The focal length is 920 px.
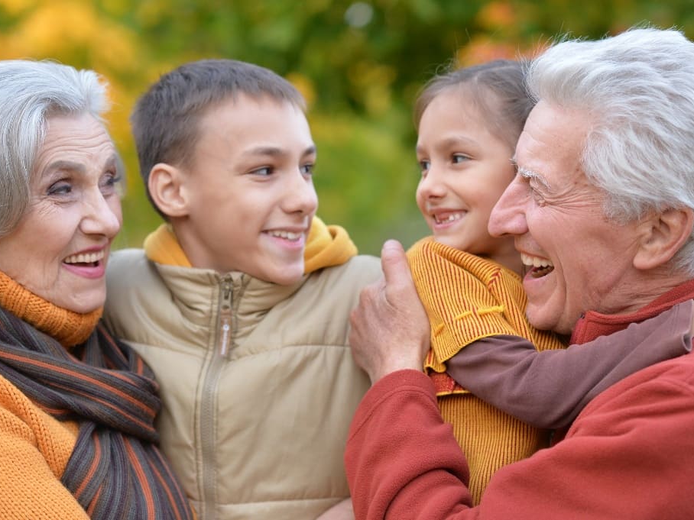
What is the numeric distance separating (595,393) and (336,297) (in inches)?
39.3

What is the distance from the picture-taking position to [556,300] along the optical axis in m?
2.45

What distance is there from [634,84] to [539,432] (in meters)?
0.94

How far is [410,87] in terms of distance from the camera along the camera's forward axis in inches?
247

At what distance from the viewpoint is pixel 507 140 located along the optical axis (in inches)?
105

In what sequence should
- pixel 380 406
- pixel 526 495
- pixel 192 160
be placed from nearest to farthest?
pixel 526 495 → pixel 380 406 → pixel 192 160

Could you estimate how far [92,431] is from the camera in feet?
8.48

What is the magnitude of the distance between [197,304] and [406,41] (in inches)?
140

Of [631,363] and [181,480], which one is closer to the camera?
[631,363]

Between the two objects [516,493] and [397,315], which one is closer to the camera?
[516,493]

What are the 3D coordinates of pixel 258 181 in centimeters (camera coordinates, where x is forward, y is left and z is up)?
(289, 28, 25)

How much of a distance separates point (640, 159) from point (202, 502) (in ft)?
5.22

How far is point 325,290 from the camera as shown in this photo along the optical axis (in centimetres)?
297

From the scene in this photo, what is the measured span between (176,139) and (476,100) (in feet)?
3.22

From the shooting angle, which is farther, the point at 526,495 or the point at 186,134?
the point at 186,134

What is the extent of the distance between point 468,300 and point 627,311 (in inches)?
16.3

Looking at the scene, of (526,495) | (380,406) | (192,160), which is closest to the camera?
(526,495)

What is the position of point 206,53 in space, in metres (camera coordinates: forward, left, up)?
(6.15, 0.93, 1.38)

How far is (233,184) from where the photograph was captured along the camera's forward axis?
2.89 metres

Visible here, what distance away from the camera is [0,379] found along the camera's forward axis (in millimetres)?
2434

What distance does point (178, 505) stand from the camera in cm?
264

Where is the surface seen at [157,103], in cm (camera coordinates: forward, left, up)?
(309, 63, 52)

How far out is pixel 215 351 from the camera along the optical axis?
2.83 m
